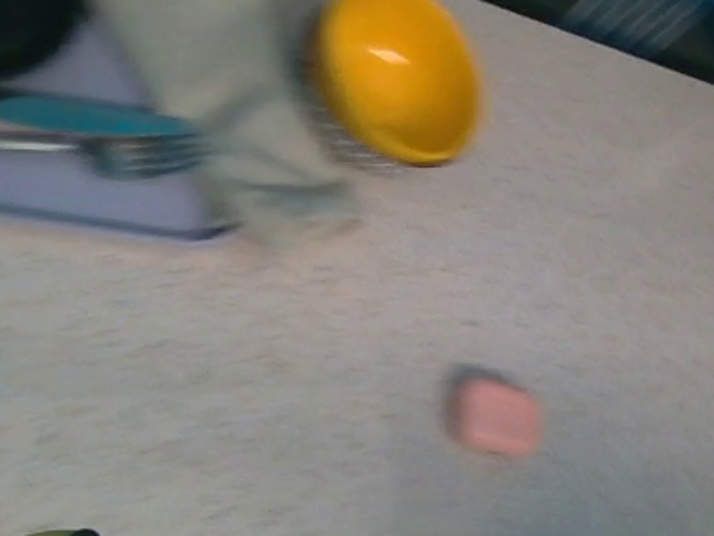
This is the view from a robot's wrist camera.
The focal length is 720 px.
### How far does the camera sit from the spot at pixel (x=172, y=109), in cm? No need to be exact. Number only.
41

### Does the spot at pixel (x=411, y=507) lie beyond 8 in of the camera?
yes

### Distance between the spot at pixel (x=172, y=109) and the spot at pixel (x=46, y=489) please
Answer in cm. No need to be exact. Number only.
21

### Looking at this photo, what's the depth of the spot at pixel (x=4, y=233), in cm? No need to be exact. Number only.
36

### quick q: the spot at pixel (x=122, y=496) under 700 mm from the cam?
yes

